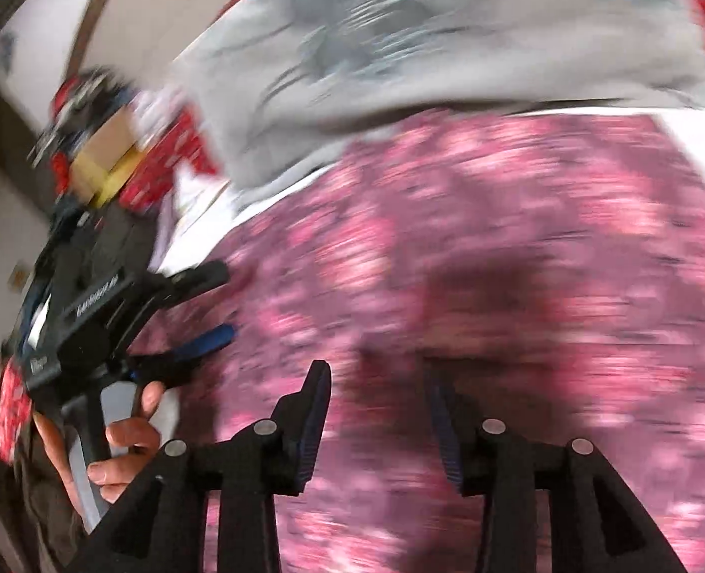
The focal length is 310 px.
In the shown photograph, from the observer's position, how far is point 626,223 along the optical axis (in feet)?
0.36

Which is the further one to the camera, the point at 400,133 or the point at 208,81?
the point at 208,81

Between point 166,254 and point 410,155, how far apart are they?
0.57 m

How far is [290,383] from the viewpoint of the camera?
0.18 m

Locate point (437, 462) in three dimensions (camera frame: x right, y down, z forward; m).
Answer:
(0.036, 0.077, 0.115)

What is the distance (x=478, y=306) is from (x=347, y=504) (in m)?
0.12

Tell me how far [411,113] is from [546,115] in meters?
0.12

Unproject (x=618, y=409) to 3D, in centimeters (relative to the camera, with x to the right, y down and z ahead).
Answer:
(10.6, 5.1, 8.2)

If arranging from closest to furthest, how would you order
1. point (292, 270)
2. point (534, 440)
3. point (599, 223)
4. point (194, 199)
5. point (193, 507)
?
point (193, 507) < point (534, 440) < point (599, 223) < point (292, 270) < point (194, 199)

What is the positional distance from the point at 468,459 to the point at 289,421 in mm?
52

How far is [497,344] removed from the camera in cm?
12.6

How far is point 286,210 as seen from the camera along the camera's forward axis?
282mm

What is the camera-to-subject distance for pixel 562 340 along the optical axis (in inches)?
4.24

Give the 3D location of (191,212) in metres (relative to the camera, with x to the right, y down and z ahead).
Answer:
(-0.353, -0.159, 0.593)

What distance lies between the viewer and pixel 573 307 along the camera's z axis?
111mm

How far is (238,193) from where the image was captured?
1.312 feet

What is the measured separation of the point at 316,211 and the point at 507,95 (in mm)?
191

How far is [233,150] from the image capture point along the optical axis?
0.34 metres

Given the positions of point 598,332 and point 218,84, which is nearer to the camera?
point 598,332

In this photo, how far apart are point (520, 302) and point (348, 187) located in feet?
0.55

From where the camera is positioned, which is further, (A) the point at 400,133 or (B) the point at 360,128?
(B) the point at 360,128

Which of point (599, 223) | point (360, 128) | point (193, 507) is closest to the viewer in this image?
point (193, 507)

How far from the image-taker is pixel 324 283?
0.678 ft
